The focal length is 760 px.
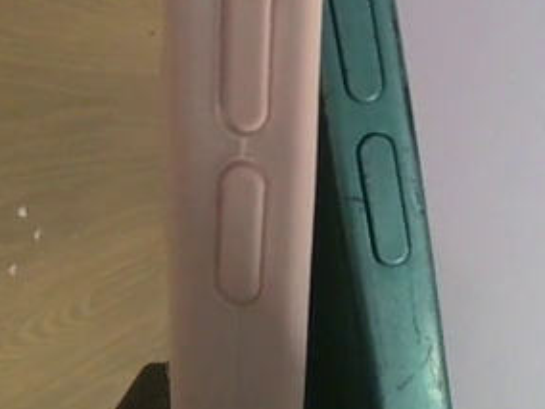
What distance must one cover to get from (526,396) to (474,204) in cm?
19.1

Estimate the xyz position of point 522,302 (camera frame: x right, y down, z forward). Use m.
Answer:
(0.239, 0.092, 0.746)

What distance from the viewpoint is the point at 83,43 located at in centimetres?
43.5

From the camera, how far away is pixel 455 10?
72.3cm

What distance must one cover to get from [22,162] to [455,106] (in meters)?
0.467

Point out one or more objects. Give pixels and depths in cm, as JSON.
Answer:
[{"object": "pink phone case", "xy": [233, 54], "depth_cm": 5.4}]

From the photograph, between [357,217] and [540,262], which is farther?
[540,262]

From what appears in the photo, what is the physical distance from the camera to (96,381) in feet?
1.737

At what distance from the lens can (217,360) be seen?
0.062 m

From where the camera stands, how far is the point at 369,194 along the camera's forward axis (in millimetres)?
72

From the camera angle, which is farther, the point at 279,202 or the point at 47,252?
the point at 47,252

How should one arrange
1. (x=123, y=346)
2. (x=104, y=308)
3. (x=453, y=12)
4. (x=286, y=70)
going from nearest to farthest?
(x=286, y=70), (x=104, y=308), (x=123, y=346), (x=453, y=12)

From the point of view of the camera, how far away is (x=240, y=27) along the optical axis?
0.054 meters

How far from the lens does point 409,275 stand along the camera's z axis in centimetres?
7.4

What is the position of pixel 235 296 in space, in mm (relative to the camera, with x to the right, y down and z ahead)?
(-3, 7, 60)

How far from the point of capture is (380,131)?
7.2cm

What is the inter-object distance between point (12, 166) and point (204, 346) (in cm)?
35.3

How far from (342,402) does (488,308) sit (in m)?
0.714
